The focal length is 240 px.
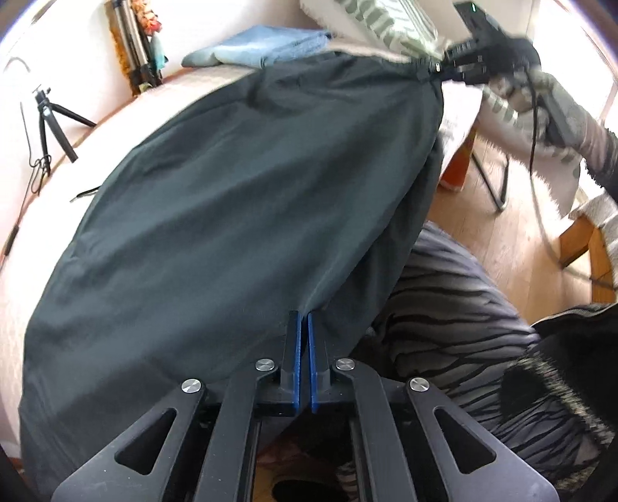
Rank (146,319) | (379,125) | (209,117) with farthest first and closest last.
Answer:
(209,117)
(379,125)
(146,319)

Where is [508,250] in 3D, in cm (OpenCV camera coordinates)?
(67.1, -1.8, 57.4)

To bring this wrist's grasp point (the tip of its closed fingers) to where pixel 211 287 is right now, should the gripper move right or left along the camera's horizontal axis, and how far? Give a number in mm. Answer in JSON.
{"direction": "left", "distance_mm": 55}

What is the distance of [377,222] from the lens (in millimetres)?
137

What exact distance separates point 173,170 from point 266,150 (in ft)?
0.292

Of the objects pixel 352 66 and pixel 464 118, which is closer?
pixel 352 66

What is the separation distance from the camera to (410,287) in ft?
0.745

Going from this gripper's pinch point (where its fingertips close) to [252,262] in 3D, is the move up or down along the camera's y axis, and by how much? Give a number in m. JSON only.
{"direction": "up", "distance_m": 0.031}

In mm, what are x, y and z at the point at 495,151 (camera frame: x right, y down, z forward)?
(908, -495, 786)

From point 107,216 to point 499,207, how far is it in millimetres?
981

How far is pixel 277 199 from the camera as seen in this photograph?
0.506 ft

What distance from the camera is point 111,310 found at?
4.92 inches

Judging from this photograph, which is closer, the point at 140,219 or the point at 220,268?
the point at 220,268

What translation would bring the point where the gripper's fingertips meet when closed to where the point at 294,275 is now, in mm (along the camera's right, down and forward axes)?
(-6, -24, 3)

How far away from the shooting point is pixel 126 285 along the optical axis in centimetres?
13.4

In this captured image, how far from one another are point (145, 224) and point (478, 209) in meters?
0.874

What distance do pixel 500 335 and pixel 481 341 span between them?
0.073ft

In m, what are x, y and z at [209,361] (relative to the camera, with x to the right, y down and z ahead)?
(-0.052, 0.058, 0.115)

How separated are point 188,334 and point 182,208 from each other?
0.090m

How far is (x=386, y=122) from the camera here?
171 mm

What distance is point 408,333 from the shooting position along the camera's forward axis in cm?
22.7

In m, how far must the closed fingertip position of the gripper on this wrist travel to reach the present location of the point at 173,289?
0.084

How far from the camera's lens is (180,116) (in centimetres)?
20.2

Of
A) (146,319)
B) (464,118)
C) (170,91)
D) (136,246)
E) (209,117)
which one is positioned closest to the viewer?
(146,319)

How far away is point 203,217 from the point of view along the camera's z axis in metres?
0.152

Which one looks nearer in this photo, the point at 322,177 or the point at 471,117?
the point at 322,177

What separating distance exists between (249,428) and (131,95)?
59.1 cm
